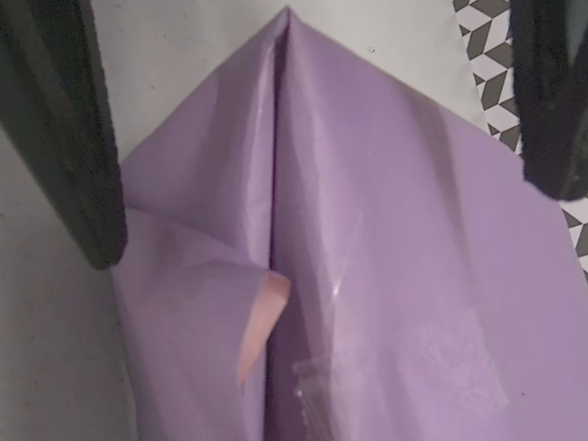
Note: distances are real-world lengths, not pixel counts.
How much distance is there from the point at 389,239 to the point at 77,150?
55 millimetres

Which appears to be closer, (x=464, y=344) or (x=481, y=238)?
(x=464, y=344)

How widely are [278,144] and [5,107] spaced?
0.044m

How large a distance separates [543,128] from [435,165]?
3.2cm

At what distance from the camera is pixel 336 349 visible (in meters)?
0.085

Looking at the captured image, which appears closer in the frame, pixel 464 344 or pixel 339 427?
pixel 339 427

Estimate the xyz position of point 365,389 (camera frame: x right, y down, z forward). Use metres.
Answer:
(0.011, 0.025, 0.086)

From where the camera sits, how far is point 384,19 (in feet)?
1.445

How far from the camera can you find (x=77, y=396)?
12.8 centimetres

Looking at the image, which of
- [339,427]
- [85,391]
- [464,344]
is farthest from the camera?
[85,391]

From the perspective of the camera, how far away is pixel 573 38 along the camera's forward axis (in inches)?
3.81

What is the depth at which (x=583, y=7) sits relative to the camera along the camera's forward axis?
98 millimetres

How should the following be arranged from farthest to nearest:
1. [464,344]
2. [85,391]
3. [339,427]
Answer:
[85,391], [464,344], [339,427]

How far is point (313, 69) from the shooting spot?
102 millimetres

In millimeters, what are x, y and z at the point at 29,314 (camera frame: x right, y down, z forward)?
(-65, 22, 125)

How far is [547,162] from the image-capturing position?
0.096 metres

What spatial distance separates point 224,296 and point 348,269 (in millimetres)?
21

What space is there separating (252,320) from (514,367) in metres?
0.080

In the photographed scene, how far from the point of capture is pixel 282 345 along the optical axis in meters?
0.087

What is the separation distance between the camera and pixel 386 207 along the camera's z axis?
0.104 metres

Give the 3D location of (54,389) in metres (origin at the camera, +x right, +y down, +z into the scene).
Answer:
(-0.059, 0.039, 0.124)

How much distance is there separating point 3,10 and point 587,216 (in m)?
0.547
